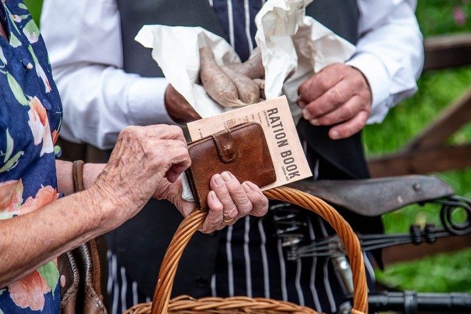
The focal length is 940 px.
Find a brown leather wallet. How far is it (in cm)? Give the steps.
Pixel: (229, 158)
Opposite edges: (186, 174), (267, 146)
Size in the image = sqrt((267 - 186)^2 + (174 - 146)^2) = 86 px
True size: about 10.6 cm
Distance = focal length * true size / size in the image = 940 * 10.6 / 86 = 115.9 cm
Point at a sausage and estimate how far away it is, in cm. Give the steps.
Pixel: (216, 80)
Opposite edges: (199, 49), (231, 105)
Size in the image = sqrt((231 - 199)^2 + (105 - 49)^2) = 64 px
True size: about 8.4 cm
Distance = focal length * true size / size in the image = 940 * 8.4 / 64 = 123.4 cm
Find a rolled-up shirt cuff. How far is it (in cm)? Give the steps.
Pixel: (375, 84)
Opposite edges: (365, 52), (384, 116)
Size in the image = sqrt((384 - 365)^2 + (116 - 52)^2) = 67 px
True size: about 10.0 cm
Distance = focal length * true size / size in the image = 940 * 10.0 / 67 = 140.3 cm
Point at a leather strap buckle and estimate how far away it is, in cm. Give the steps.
Pixel: (226, 146)
Opposite edges: (221, 131), (230, 161)
Size in the image = sqrt((230 - 221)^2 + (161 - 131)^2) = 31 px
True size: about 3.9 cm
Distance = focal length * true size / size in the image = 940 * 3.9 / 31 = 118.3 cm
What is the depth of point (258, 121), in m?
1.190
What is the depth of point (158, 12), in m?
1.366
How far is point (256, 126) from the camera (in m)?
1.171
